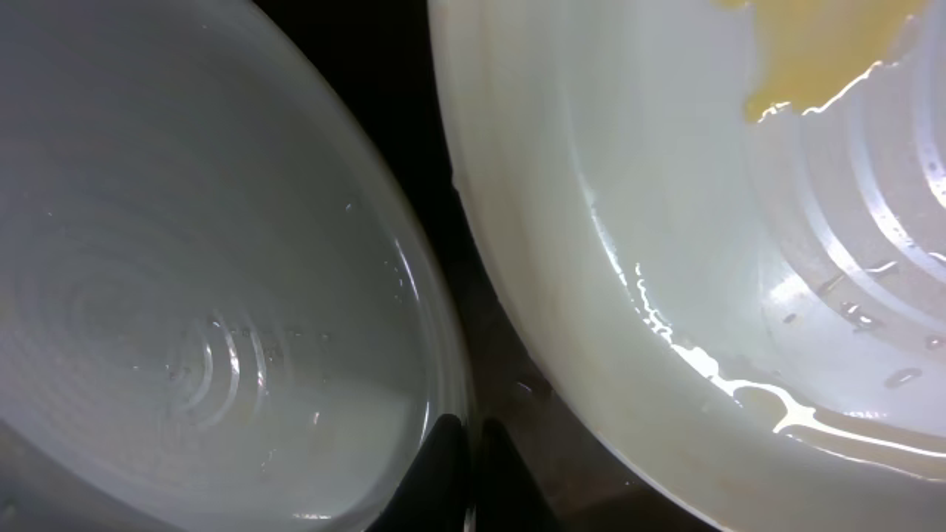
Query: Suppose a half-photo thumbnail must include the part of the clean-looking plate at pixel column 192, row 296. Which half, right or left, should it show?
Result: left
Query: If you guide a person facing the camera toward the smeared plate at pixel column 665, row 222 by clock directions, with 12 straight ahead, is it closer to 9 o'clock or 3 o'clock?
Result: 9 o'clock
